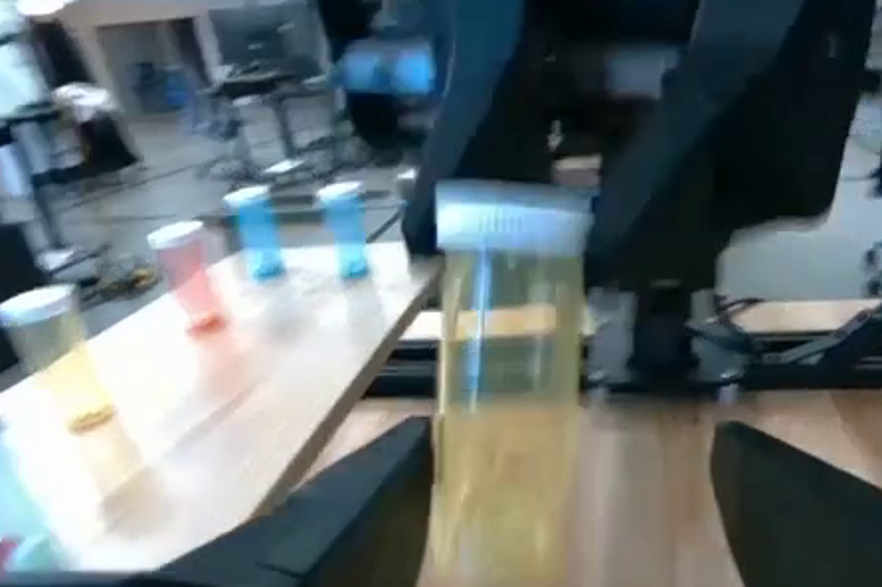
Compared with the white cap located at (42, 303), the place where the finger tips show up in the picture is lower.
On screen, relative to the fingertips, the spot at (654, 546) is lower.
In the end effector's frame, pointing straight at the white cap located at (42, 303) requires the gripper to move down.
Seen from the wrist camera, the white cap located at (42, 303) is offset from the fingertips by 218 mm to the left.
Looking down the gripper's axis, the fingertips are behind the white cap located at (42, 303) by 163 mm.
